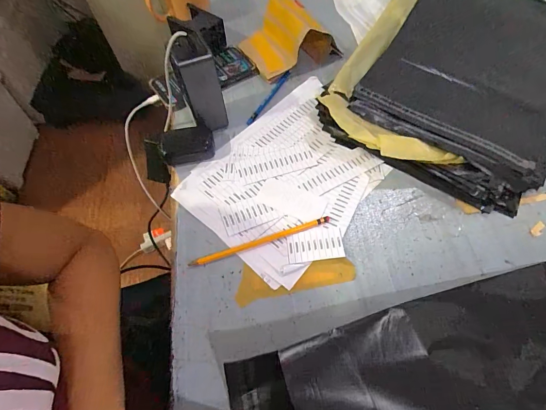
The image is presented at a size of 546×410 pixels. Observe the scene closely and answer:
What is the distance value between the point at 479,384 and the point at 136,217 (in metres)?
1.25

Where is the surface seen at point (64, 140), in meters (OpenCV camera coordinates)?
(-0.966, -0.304, 1.567)

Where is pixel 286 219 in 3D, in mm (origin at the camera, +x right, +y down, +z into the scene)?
(19, 20, 425)

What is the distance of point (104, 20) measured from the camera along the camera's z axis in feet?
5.73

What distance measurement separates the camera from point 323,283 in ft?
1.24

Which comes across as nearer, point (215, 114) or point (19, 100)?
point (215, 114)

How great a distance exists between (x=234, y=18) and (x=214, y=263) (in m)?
0.54

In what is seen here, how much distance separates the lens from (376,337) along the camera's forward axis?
29.9cm

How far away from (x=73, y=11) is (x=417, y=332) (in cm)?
230.9

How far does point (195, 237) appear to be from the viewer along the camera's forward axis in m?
0.42

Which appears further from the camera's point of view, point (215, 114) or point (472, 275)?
point (215, 114)

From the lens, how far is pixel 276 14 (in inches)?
22.44

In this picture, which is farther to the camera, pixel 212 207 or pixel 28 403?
pixel 212 207

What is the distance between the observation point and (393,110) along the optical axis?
18.65 inches

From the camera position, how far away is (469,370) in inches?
11.45

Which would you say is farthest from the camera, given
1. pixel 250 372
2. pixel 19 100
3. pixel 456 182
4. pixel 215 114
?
pixel 19 100

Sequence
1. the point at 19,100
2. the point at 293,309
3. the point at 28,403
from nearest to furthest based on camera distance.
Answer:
the point at 28,403, the point at 293,309, the point at 19,100

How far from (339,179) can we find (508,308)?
26.4cm

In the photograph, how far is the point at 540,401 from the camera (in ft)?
0.93

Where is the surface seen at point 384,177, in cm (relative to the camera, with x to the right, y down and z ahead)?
(16.5, -4.1, 44.9)

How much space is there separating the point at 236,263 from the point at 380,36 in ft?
1.51

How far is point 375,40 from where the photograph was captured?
538mm

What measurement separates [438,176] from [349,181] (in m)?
0.13
